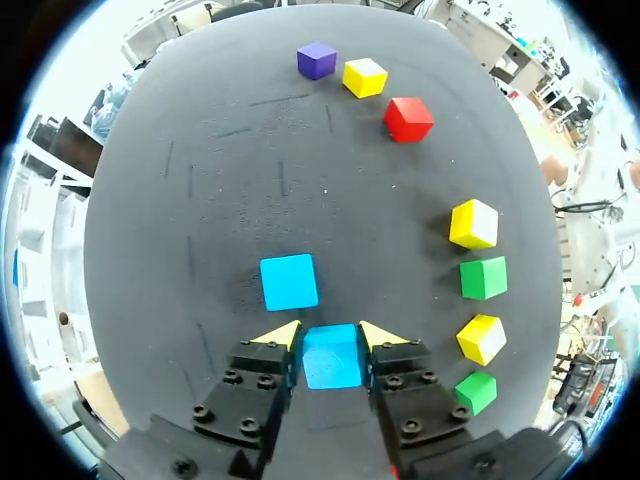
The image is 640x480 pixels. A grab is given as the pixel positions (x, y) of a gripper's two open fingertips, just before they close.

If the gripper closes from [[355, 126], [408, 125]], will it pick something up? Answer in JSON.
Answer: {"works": false, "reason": "finger_hits_object"}

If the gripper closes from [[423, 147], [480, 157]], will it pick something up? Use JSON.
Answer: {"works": false, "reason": "finger_hits_object"}

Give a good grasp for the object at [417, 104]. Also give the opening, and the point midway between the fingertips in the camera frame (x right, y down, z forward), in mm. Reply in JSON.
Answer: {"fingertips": [[374, 129], [433, 128]], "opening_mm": 64, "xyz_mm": [70, -106, 161]}

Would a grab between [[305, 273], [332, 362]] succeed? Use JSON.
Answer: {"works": false, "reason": "finger_hits_object"}

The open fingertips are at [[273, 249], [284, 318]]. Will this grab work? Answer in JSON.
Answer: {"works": true}

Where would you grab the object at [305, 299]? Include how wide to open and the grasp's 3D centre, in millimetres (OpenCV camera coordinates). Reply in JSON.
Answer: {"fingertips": [[256, 287], [331, 275]], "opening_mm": 52, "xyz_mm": [-24, 25, 137]}

